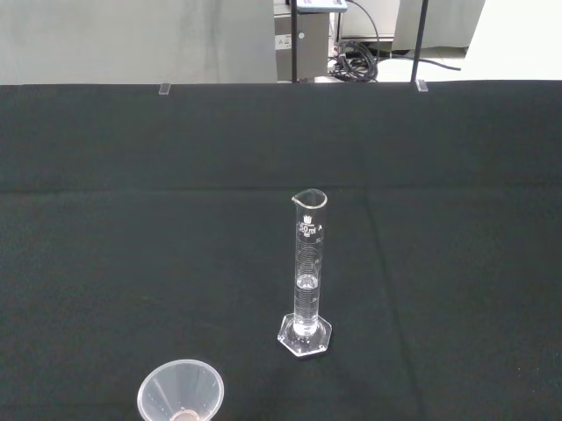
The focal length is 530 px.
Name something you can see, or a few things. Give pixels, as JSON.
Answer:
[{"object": "clear funnel", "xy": [180, 393]}]

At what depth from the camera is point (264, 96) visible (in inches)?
40.37

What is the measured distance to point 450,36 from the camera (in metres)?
2.595

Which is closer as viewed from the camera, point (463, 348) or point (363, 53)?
point (463, 348)

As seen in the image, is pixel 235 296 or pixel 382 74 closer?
pixel 235 296

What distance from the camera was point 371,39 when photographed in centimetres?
268.2

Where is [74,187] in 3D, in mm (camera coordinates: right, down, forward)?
(-313, -36, 808)

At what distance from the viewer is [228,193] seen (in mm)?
801

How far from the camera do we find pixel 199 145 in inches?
35.37

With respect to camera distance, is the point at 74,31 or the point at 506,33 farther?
the point at 74,31

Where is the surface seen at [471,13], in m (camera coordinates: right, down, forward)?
(0.877, -0.928, 2.532)

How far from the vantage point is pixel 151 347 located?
591mm

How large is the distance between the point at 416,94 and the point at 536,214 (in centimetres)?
37.0

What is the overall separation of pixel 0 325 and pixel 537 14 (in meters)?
1.354

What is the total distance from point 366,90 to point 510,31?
1.946 ft

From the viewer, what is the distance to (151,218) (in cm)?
75.4

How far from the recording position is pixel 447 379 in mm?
566

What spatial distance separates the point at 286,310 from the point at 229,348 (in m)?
0.082
